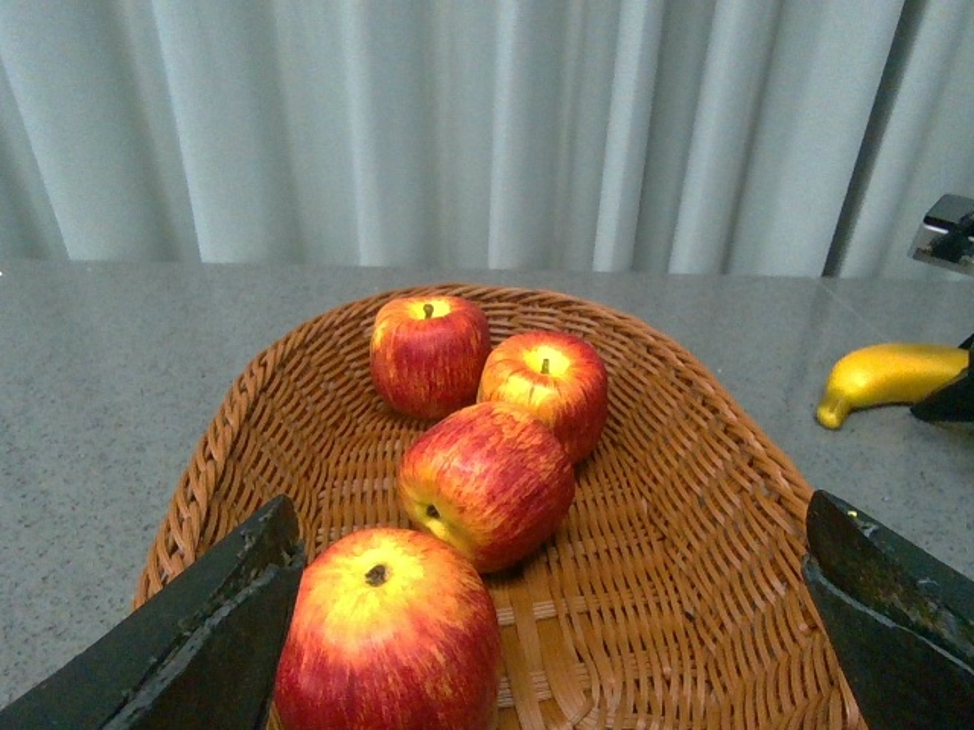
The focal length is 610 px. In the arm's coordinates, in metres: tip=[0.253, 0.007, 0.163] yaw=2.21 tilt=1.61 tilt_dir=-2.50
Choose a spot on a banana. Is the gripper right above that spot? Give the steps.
Banana: at (884, 373)
Going straight down, the gripper lands: below the image
Error right in the image ≈ 0.263 m
Error up in the image ≈ 0.277 m
Image right, in the arm's axes = (cos(yaw), sin(yaw)) = (cos(2.21), sin(2.21)) = (-0.597, 0.803)
Image up, in the arm's axes = (-sin(yaw), cos(yaw)) = (-0.803, -0.597)
Move = error right · image right + error up · image up = 0.263 · (-0.597, 0.803) + 0.277 · (-0.803, -0.597) = (-0.379, 0.046) m
New position = tip + move = (0.253, 0.007) + (-0.379, 0.046) = (-0.126, 0.053) m
Distance to move = √((-0.379)² + 0.046²) = 0.382 m
Lined up (within 0.02 m)? 0.382 ≥ 0.02, so no
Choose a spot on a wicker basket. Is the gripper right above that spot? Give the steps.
Wicker basket: at (664, 612)
Going straight down, the gripper lands: below the image
Error right in the image ≈ 0.068 m
Error up in the image ≈ 0.094 m
Image right, in the arm's axes = (cos(yaw), sin(yaw)) = (cos(2.21), sin(2.21)) = (-0.597, 0.803)
Image up, in the arm's axes = (-sin(yaw), cos(yaw)) = (-0.803, -0.597)
Move = error right · image right + error up · image up = 0.068 · (-0.597, 0.803) + 0.094 · (-0.803, -0.597) = (-0.116, -0.002) m
New position = tip + move = (0.253, 0.007) + (-0.116, -0.002) = (0.137, 0.005) m
Distance to move = √((-0.116)² + (-0.002)²) = 0.116 m
Lined up (within 0.02 m)? 0.116 ≥ 0.02, so no
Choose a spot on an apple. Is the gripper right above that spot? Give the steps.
Apple: at (484, 479)
Going straight down, the gripper lands: below the image
Error right in the image ≈ -0.006 m
Error up in the image ≈ 0.107 m
Image right, in the arm's axes = (cos(yaw), sin(yaw)) = (cos(2.21), sin(2.21)) = (-0.597, 0.803)
Image up, in the arm's axes = (-sin(yaw), cos(yaw)) = (-0.803, -0.597)
Move = error right · image right + error up · image up = -0.006 · (-0.597, 0.803) + 0.107 · (-0.803, -0.597) = (-0.082, -0.069) m
New position = tip + move = (0.253, 0.007) + (-0.082, -0.069) = (0.171, -0.062) m
Distance to move = √((-0.082)² + (-0.069)²) = 0.107 m
Lined up (within 0.02 m)? 0.107 ≥ 0.02, so no
